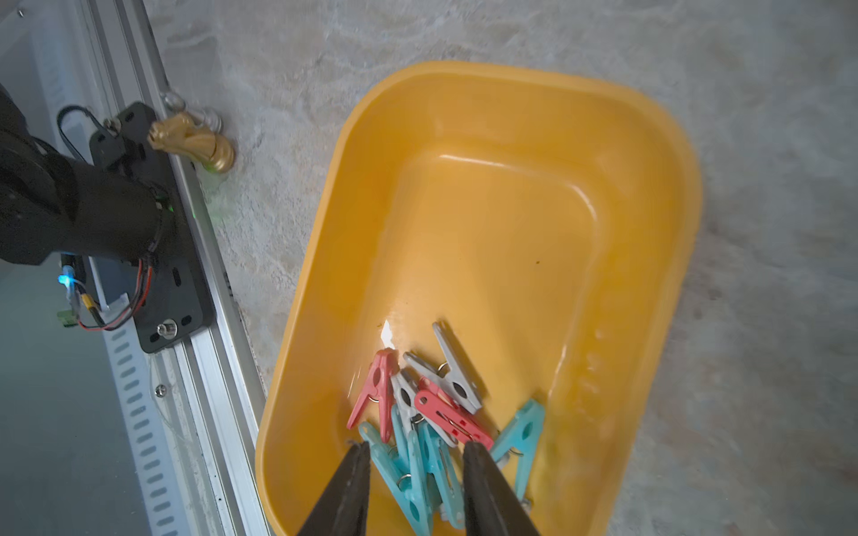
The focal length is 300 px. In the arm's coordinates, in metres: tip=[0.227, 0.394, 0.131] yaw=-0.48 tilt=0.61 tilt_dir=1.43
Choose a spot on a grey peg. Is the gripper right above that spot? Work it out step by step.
Grey peg: at (453, 372)
Where the gripper would land: (451, 388)
Error right in the image ≈ 0.001 m
Error up in the image ≈ 0.009 m
Image right, in the arm's axes = (cos(yaw), sin(yaw)) = (cos(-0.48), sin(-0.48)) = (0.887, -0.462)
Image up, in the arm's axes = (-sin(yaw), cos(yaw)) = (0.462, 0.887)
Move = error right × image right + error up × image up = 0.001 × (0.887, -0.462) + 0.009 × (0.462, 0.887) = (0.005, 0.008) m
Goal = tip + move = (0.227, 0.394) + (0.005, 0.008) = (0.232, 0.402) m
Length of the move = √(0.005² + 0.008²) = 0.009 m
Lined up (within 0.02 m)? 0.009 < 0.02, so yes
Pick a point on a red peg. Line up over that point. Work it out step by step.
Red peg: at (453, 419)
Where the gripper would land: (451, 388)
Error right in the image ≈ 0.002 m
Error up in the image ≈ -0.016 m
Image right, in the arm's axes = (cos(yaw), sin(yaw)) = (cos(-0.48), sin(-0.48)) = (0.887, -0.462)
Image up, in the arm's axes = (-sin(yaw), cos(yaw)) = (0.462, 0.887)
Move = error right × image right + error up × image up = 0.002 × (0.887, -0.462) + (-0.016) × (0.462, 0.887) = (-0.006, -0.015) m
Goal = tip + move = (0.227, 0.394) + (-0.006, -0.015) = (0.221, 0.379) m
Length of the move = √((-0.006)² + (-0.015)²) = 0.016 m
Lined up before moving (within 0.02 m)? 0.016 < 0.02, so yes
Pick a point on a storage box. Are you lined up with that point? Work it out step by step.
Storage box: at (658, 223)
Where the gripper would land: (451, 388)
Error right in the image ≈ 0.097 m
Error up in the image ≈ 0.081 m
Image right, in the arm's axes = (cos(yaw), sin(yaw)) = (cos(-0.48), sin(-0.48)) = (0.887, -0.462)
Image up, in the arm's axes = (-sin(yaw), cos(yaw)) = (0.462, 0.887)
Move = error right × image right + error up × image up = 0.097 × (0.887, -0.462) + 0.081 × (0.462, 0.887) = (0.123, 0.027) m
Goal = tip + move = (0.227, 0.394) + (0.123, 0.027) = (0.350, 0.421) m
Length of the move = √(0.123² + 0.027²) = 0.126 m
Lined up (within 0.02 m)? 0.126 ≥ 0.02, so no
